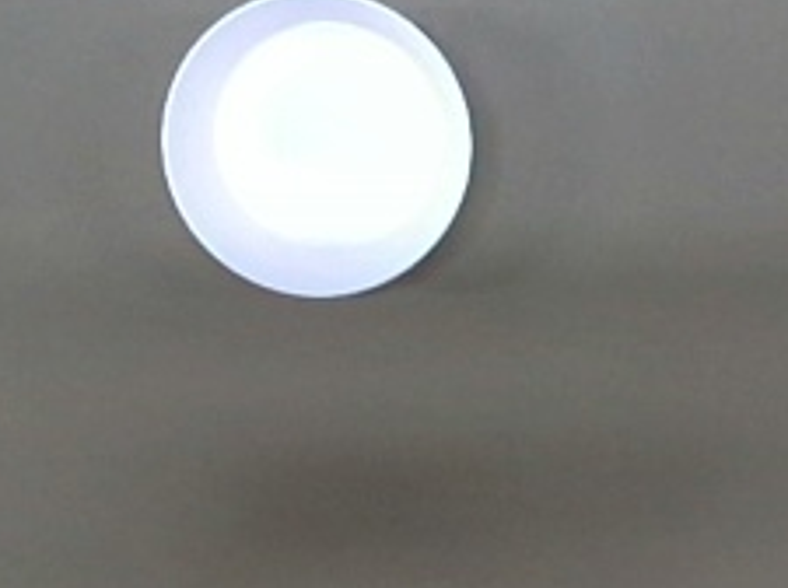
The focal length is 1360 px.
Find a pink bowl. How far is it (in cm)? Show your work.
Pixel: (316, 141)
Endpoints: (162, 145), (471, 145)
Size in the image = 471 - 162 = 309 px
Actual size ~ 12.4 cm
Distance from the camera = focal length * actual size / size in the image = 1360 * 12.4 / 309 = 54.6 cm
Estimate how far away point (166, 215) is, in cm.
57.5
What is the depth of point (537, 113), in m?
0.566
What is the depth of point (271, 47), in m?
0.558
